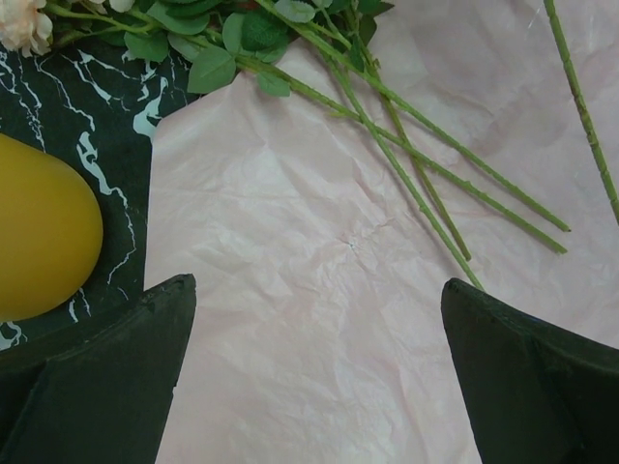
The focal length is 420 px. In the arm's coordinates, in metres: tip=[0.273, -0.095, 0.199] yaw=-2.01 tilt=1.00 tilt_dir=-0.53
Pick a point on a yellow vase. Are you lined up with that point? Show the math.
Yellow vase: at (10, 208)
Going straight down, the gripper lands at: (288, 285)
Gap right in the picture ≈ -0.144 m
Gap up in the picture ≈ 0.037 m
Picture right, in the arm's axes = (cos(yaw), sin(yaw)) = (cos(-2.01), sin(-2.01)) = (-0.425, -0.905)
Picture up, in the arm's axes = (-sin(yaw), cos(yaw)) = (0.905, -0.425)
Move = gap right · picture right + gap up · picture up = -0.144 · (-0.425, -0.905) + 0.037 · (0.905, -0.425) = (0.095, 0.115) m
Goal = tip + move = (0.273, -0.095) + (0.095, 0.115) = (0.368, 0.020) m
Length of the move = √(0.095² + 0.115²) = 0.149 m
Lined up (within 0.02 m)? 0.149 ≥ 0.02, so no
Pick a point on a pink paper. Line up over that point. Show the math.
Pink paper: at (317, 384)
Going straight down, the gripper lands at: (288, 285)
Gap right in the picture ≈ 0.024 m
Gap up in the picture ≈ -0.076 m
Picture right, in the arm's axes = (cos(yaw), sin(yaw)) = (cos(-2.01), sin(-2.01)) = (-0.425, -0.905)
Picture up, in the arm's axes = (-sin(yaw), cos(yaw)) = (0.905, -0.425)
Move = gap right · picture right + gap up · picture up = 0.024 · (-0.425, -0.905) + (-0.076) · (0.905, -0.425) = (-0.079, 0.011) m
Goal = tip + move = (0.273, -0.095) + (-0.079, 0.011) = (0.194, -0.084) m
Length of the move = √((-0.079)² + 0.011²) = 0.080 m
Lined up to begin with (within 0.02 m)? 0.080 ≥ 0.02, so no
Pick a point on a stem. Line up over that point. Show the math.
Stem: at (603, 163)
Going straight down, the gripper lands at: (288, 285)
Gap right in the picture ≈ 0.279 m
Gap up in the picture ≈ 0.108 m
Picture right, in the arm's axes = (cos(yaw), sin(yaw)) = (cos(-2.01), sin(-2.01)) = (-0.425, -0.905)
Picture up, in the arm's axes = (-sin(yaw), cos(yaw)) = (0.905, -0.425)
Move = gap right · picture right + gap up · picture up = 0.279 · (-0.425, -0.905) + 0.108 · (0.905, -0.425) = (-0.021, -0.298) m
Goal = tip + move = (0.273, -0.095) + (-0.021, -0.298) = (0.252, -0.393) m
Length of the move = √((-0.021)² + (-0.298)²) = 0.299 m
Lined up to begin with (within 0.02 m)? 0.299 ≥ 0.02, so no
